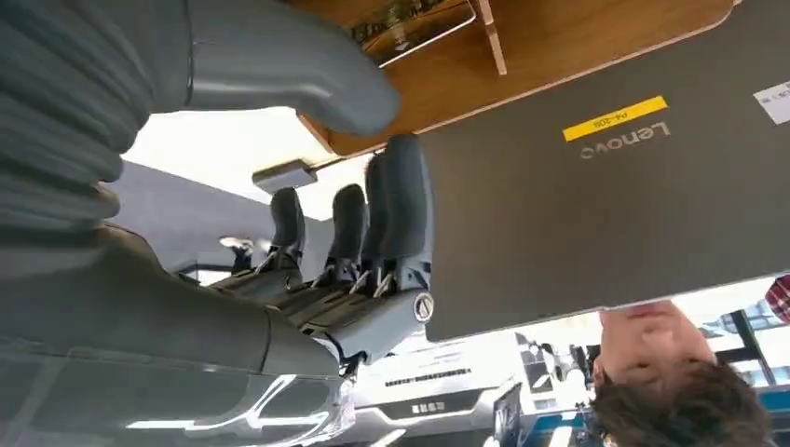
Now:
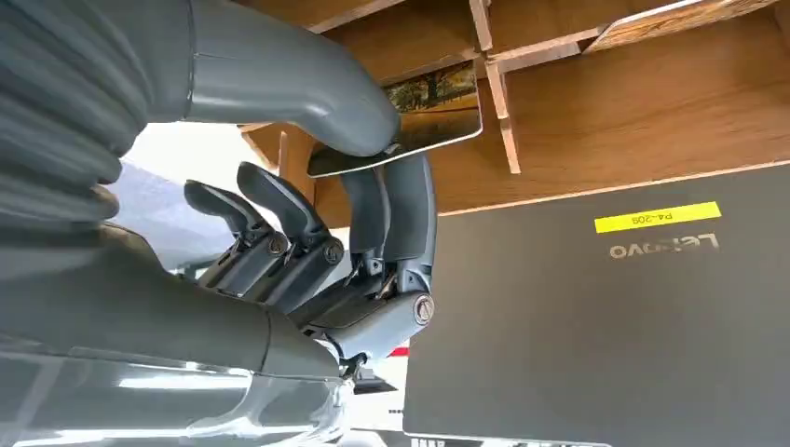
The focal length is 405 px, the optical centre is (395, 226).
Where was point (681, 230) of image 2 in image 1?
[636, 124]
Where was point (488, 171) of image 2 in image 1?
[479, 80]
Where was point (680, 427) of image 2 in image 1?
[658, 279]
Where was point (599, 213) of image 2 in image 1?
[566, 124]
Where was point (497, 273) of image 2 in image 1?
[485, 193]
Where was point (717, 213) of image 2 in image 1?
[664, 105]
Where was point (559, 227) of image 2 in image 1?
[533, 143]
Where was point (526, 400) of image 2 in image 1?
[531, 289]
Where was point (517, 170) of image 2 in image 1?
[504, 71]
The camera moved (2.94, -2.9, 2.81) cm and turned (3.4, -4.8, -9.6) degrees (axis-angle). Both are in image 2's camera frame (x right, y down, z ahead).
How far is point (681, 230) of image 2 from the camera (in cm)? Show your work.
Same point in image 1: (636, 124)
Lens distortion: small
Without the rotation = (636, 124) rotated by (-3.4, 4.8, 9.6) degrees = (694, 190)
Parallax in y = 190 - 230 = -40 px
Pixels from centre = 190 - 226 = -36 px
Depth = (focal length * move down - pixels from centre * move ahead) / parallax = (405 * (-2.9) - (-36) * 2.81) / (-40) = (-1174.5 - (-101.16)) / (-40) = -1073.34 / (-40) = 26.8 cm
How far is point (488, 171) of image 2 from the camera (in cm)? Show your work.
Same point in image 1: (479, 80)
Lens distortion: small
Without the rotation = (479, 80) rotated by (-3.4, 4.8, 9.6) degrees = (535, 122)
Parallax in y = 122 - 171 = -49 px
Pixels from centre = 122 - 226 = -104 px
Depth = (focal length * move down - pixels from centre * move ahead) / parallax = (405 * (-2.9) - (-104) * 2.81) / (-49) = (-1174.5 - (-292.24)) / (-49) = -882.26 / (-49) = 18.0 cm
